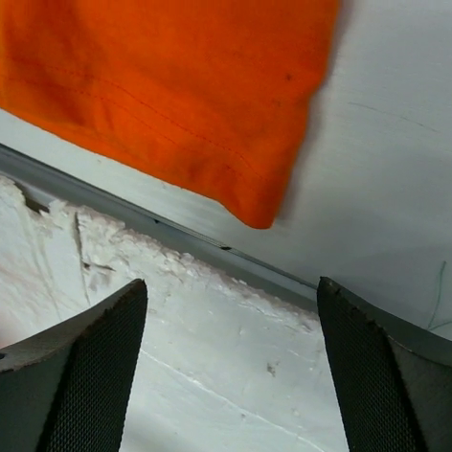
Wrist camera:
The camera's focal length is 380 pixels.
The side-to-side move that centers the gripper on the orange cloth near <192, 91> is 13 millimeters to the left.
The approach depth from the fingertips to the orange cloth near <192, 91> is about 32 millimeters.
